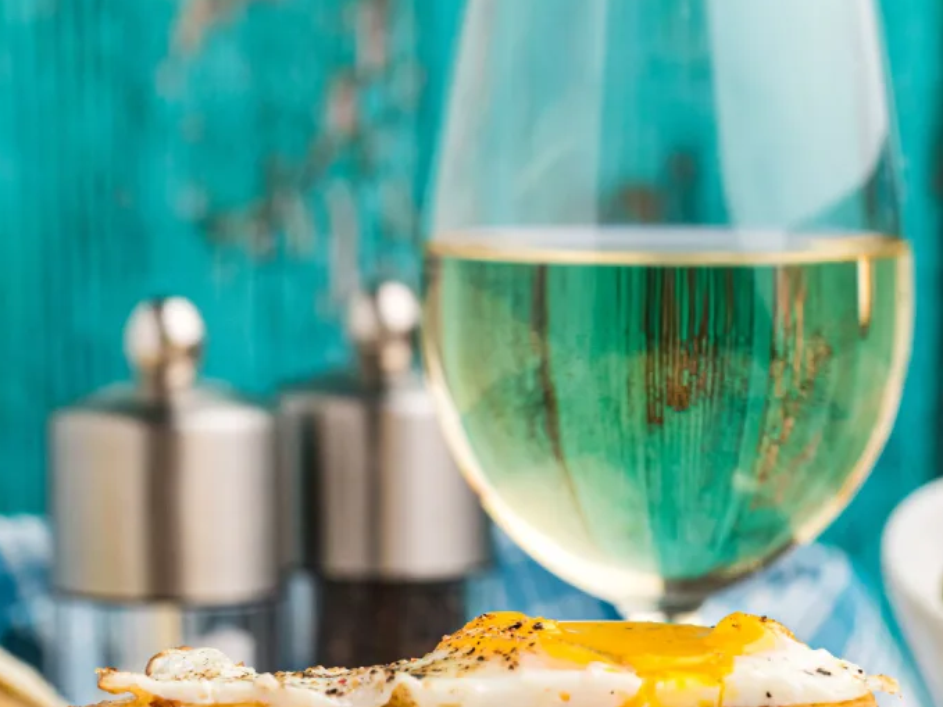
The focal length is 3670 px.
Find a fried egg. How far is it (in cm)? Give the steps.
Position in the image: (533, 674)
Edge pixels: (100, 681), (886, 681)
Span in the image = 886 - 100 = 786 px
True span ~ 10.5 cm
Distance = focal length * true span / span in the image = 3670 * 10.5 / 786 = 49.0 cm
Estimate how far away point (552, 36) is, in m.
0.58
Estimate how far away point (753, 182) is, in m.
0.58
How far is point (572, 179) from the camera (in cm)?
58.2
